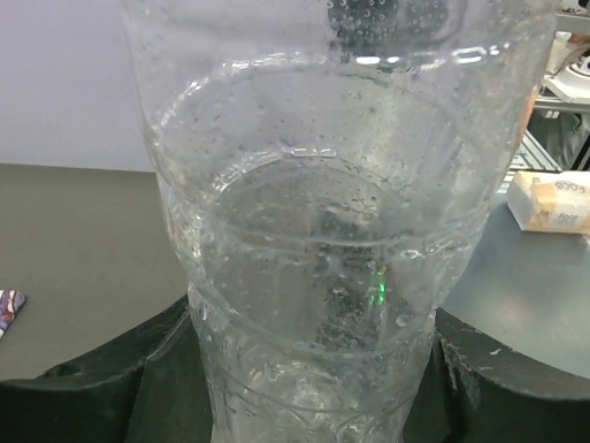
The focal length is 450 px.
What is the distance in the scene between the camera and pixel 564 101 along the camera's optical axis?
126.2 centimetres

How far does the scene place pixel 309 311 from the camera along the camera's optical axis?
9.6 centimetres

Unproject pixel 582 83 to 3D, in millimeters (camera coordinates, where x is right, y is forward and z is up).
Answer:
(831, 1276, 399)

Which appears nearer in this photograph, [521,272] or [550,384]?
[550,384]

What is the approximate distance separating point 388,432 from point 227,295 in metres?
0.055

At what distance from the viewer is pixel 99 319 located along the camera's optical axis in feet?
1.885

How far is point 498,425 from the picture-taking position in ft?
0.214

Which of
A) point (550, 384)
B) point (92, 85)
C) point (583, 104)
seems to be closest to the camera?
point (550, 384)

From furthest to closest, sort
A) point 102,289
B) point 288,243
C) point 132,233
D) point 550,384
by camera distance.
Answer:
point 132,233 > point 102,289 > point 288,243 > point 550,384

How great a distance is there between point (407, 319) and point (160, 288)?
1.877 feet

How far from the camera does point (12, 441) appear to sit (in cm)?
4.5

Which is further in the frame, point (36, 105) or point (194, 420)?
point (36, 105)

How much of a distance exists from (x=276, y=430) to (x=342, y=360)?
0.027 m

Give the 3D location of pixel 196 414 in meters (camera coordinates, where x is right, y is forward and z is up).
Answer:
(-0.024, 0.108, -0.047)

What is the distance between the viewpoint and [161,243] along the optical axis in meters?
0.698

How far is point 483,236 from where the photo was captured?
31.04 inches

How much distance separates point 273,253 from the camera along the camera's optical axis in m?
0.091

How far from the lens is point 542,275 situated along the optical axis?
72.0 cm

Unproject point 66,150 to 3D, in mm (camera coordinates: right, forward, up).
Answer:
(-428, 846, 133)

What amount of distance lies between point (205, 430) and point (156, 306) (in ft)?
1.683

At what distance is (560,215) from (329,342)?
2.685 ft

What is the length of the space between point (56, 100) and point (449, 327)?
2.800 feet

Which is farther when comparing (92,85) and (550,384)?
(92,85)
